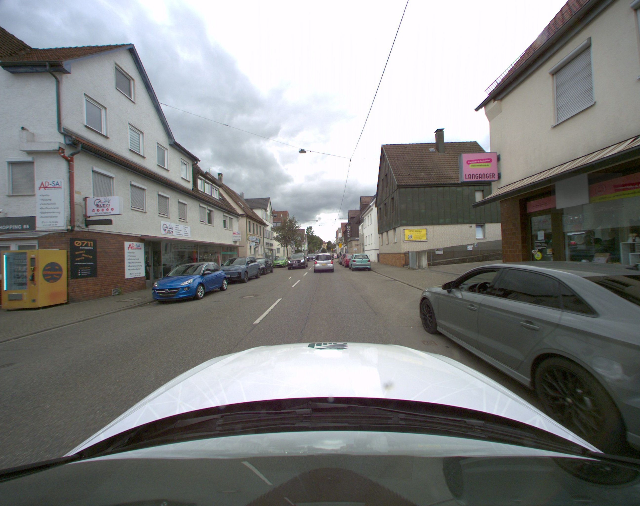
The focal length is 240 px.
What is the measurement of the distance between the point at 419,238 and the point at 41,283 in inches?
845

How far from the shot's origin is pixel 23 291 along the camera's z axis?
785 centimetres

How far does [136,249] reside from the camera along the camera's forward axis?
11.9m

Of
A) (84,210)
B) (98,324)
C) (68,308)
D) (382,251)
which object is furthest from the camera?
(382,251)

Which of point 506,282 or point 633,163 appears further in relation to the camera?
point 633,163

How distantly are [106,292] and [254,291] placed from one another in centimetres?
614

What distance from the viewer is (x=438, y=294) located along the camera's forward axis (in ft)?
13.7

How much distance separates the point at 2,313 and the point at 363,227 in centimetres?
3738

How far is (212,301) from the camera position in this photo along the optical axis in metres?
8.92

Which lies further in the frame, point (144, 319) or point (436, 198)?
point (436, 198)

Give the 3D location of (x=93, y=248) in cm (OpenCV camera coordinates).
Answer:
(-932, -10, 968)

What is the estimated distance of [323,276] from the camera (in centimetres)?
1668

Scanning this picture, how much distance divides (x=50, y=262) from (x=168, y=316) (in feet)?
17.5

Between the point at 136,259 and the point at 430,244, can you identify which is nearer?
the point at 136,259

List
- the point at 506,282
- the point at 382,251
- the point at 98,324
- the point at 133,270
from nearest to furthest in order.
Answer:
1. the point at 506,282
2. the point at 98,324
3. the point at 133,270
4. the point at 382,251

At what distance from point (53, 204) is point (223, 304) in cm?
731

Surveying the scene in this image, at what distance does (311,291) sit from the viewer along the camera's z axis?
32.2 feet

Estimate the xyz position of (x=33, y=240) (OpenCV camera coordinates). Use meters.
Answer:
(-10.66, -0.42, 8.79)

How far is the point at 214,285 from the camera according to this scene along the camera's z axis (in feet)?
35.7

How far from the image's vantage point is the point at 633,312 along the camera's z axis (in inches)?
67.8

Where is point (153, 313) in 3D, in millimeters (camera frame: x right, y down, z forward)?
(-5217, 1853, 7300)

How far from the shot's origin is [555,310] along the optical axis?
2.16 meters

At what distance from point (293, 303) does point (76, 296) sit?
842 cm
